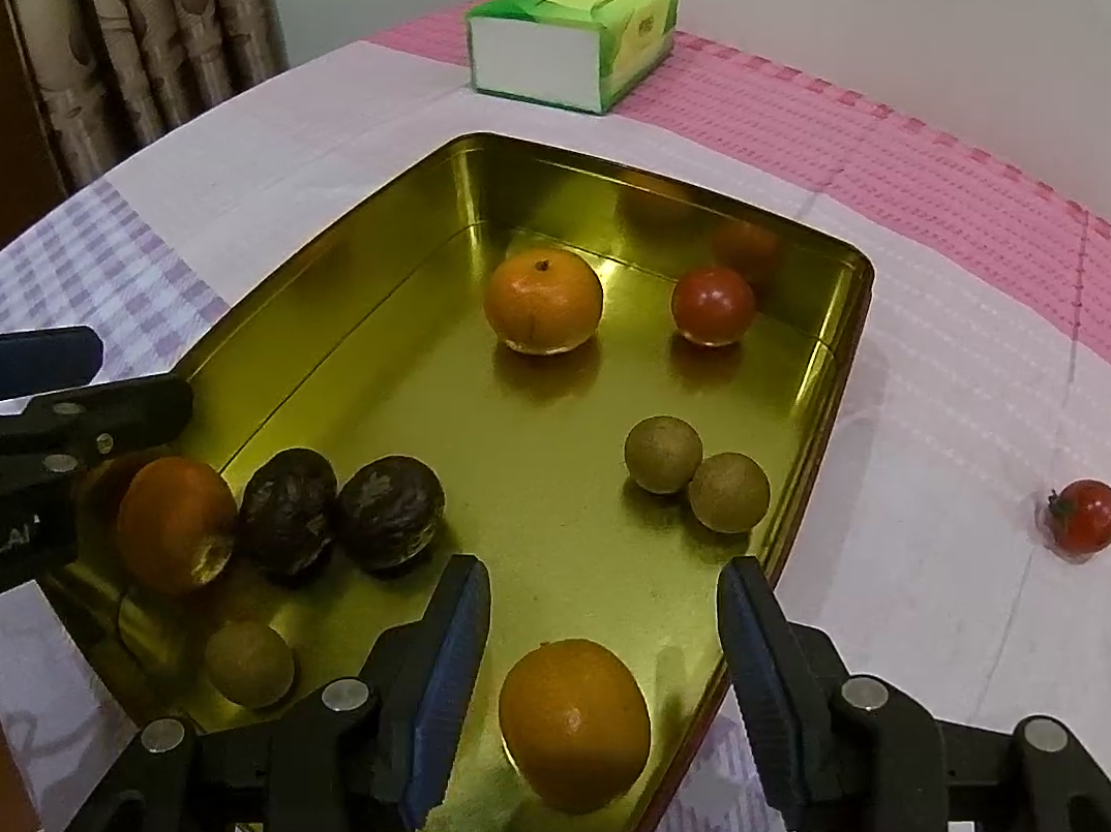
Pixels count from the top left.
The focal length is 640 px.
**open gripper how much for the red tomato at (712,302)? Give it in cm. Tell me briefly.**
My estimate is 3.1cm.

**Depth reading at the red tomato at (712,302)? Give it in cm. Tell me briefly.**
Around 22.1cm.

